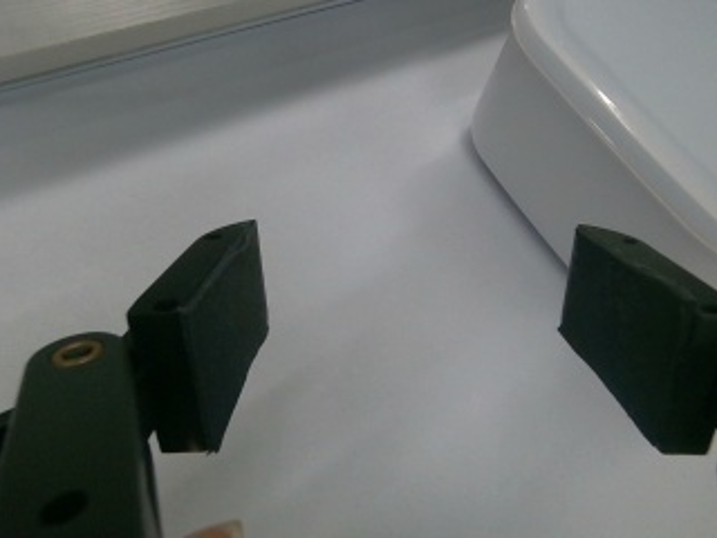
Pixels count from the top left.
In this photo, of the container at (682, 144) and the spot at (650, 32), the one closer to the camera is the container at (682, 144).
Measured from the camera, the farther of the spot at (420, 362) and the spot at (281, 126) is the spot at (281, 126).
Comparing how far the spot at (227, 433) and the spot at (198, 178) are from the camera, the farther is the spot at (198, 178).
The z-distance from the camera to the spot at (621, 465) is 151 millimetres.
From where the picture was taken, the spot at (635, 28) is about 157 millimetres away.
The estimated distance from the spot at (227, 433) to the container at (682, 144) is 152 millimetres.
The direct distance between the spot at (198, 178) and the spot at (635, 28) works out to 158 millimetres.
